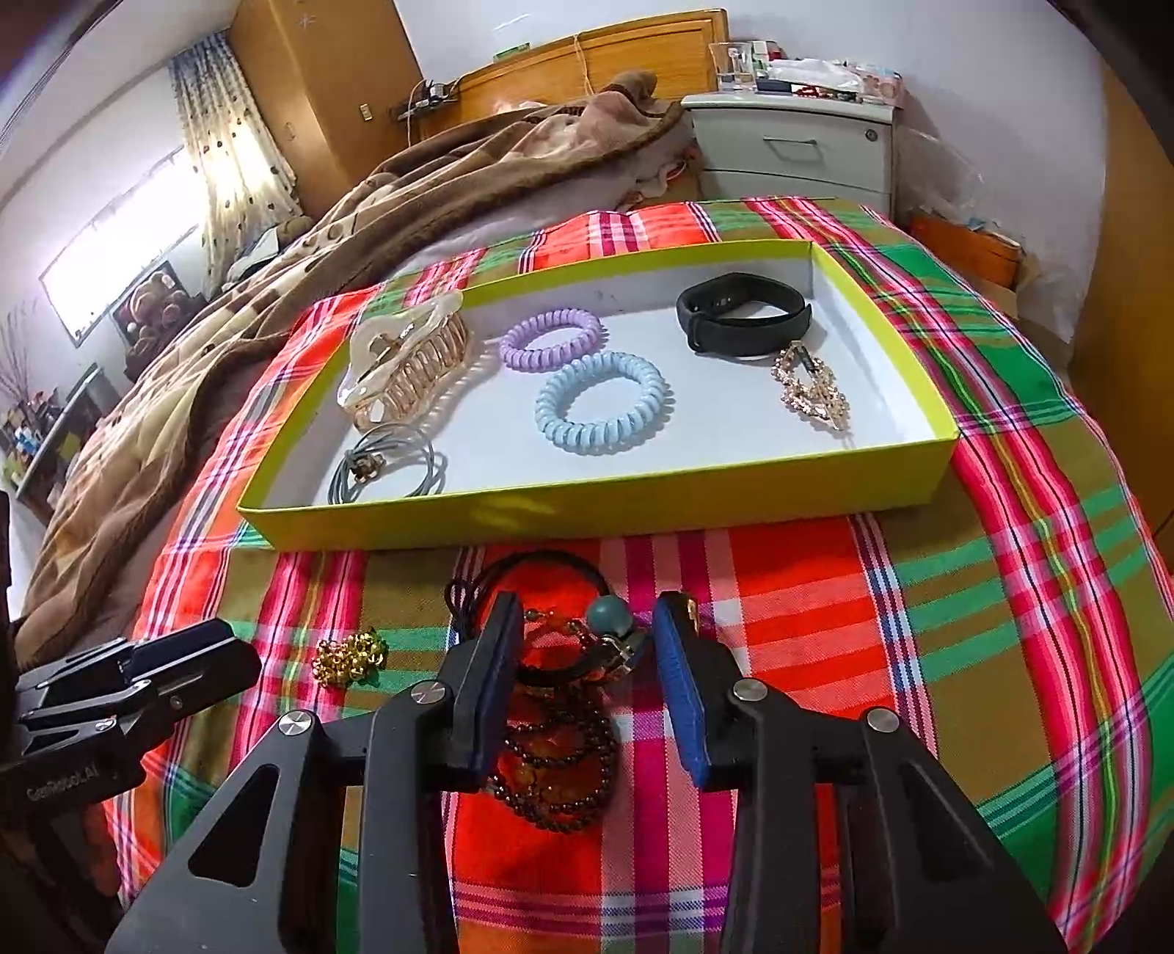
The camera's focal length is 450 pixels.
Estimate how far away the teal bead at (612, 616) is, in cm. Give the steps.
True size ≈ 1.3 cm
Endpoints: (585, 616), (633, 616)
Size in the image = 633 - 585 = 48 px
Depth = focal length * true size / size in the image = 450 * 1.3 / 48 = 12.2 cm
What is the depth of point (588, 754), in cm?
10.5
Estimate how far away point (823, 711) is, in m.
0.098
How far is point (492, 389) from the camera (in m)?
0.211
